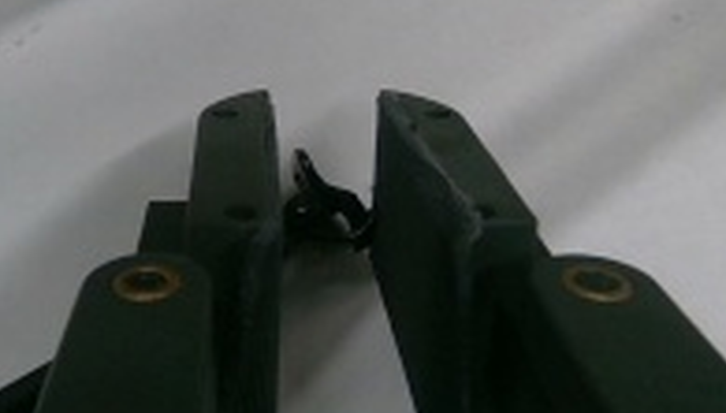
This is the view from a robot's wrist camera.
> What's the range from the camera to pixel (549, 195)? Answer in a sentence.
Looking through the camera, pixel (549, 195) is about 125 millimeters away.
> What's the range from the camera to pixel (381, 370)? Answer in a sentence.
Looking through the camera, pixel (381, 370) is about 110 millimeters away.
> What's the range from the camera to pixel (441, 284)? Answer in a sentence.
Looking through the camera, pixel (441, 284) is about 84 millimeters away.
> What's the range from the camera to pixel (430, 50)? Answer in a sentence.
Looking through the camera, pixel (430, 50) is about 128 millimeters away.
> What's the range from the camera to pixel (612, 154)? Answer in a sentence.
Looking through the camera, pixel (612, 154) is about 130 millimeters away.
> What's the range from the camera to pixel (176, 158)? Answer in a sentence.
Looking through the camera, pixel (176, 158) is about 113 millimeters away.
